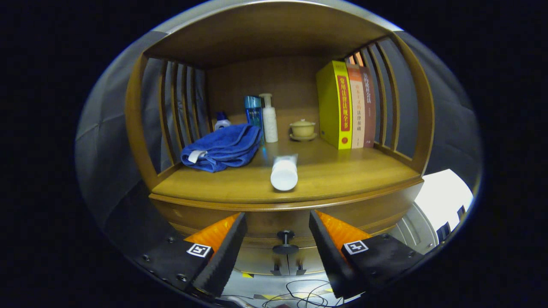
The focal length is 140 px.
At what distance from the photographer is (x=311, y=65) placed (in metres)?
0.41

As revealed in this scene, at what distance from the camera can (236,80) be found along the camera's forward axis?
1.458 ft

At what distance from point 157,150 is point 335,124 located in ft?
1.59

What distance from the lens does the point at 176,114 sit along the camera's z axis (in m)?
0.29

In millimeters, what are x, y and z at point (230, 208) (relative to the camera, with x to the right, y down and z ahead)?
(-64, 78, 174)

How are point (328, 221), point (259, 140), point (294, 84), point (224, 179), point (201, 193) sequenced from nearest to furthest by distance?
1. point (328, 221)
2. point (201, 193)
3. point (224, 179)
4. point (259, 140)
5. point (294, 84)

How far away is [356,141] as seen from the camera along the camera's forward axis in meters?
0.34

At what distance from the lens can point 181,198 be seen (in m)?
0.20

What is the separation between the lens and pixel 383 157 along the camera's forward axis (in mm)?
268

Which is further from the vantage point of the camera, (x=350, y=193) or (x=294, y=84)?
(x=294, y=84)

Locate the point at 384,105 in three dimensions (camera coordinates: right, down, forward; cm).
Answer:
(28.3, -16.6, 26.2)

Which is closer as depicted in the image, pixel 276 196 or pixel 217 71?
pixel 276 196

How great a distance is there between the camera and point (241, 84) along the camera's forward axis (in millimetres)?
454

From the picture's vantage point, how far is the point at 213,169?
0.27 metres

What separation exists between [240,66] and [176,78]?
26.7 centimetres

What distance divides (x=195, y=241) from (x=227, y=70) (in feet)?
1.99

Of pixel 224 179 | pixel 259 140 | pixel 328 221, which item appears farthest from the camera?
pixel 259 140

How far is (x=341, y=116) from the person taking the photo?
0.31 meters

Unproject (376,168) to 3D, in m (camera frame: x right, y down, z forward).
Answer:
(0.194, 0.020, 0.225)

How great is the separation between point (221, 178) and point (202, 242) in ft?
0.60

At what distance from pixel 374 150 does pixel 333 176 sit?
0.20m

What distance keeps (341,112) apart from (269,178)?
0.26 meters

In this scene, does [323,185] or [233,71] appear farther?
[233,71]
